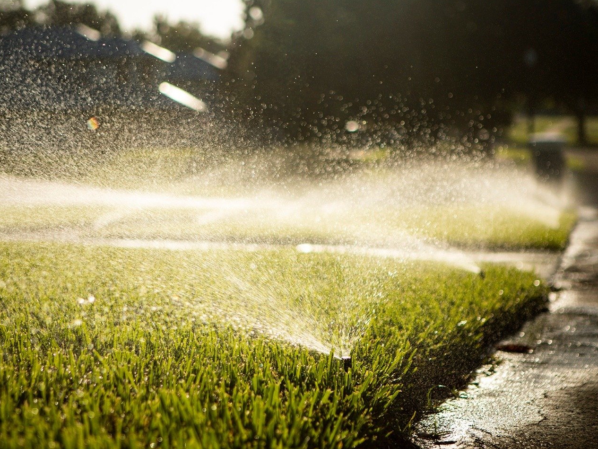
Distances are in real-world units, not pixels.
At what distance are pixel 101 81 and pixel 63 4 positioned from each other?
17531mm

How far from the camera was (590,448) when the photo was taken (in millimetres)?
2590

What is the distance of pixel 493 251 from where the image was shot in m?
7.69

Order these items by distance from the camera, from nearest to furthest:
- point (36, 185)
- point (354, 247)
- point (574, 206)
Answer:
point (354, 247), point (36, 185), point (574, 206)

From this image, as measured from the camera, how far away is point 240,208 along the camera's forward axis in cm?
989

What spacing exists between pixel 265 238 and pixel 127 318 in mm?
3898

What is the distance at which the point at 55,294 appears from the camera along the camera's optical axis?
13.5 feet

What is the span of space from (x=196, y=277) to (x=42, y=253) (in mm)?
2003

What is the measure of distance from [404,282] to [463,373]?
1535 mm

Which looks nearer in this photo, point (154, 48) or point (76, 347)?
point (76, 347)

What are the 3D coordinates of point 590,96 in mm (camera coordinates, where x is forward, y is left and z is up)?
(31023, -14892, 6534)

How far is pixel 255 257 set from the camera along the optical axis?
5575 millimetres

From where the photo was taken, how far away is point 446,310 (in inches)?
164

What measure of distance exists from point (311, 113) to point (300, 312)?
1209 centimetres

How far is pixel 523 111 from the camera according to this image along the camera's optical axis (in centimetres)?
5732

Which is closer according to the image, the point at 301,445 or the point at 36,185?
the point at 301,445

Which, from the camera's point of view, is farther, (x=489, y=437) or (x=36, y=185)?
(x=36, y=185)

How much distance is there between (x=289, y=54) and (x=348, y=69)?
6.95 m

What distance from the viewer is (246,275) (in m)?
4.71

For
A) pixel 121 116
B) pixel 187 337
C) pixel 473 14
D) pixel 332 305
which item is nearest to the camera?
pixel 187 337

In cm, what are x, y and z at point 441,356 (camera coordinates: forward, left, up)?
(343, -81, -75)

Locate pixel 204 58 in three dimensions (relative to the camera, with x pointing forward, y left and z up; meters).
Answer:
(20.51, 3.31, 5.78)

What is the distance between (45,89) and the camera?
39.8 ft
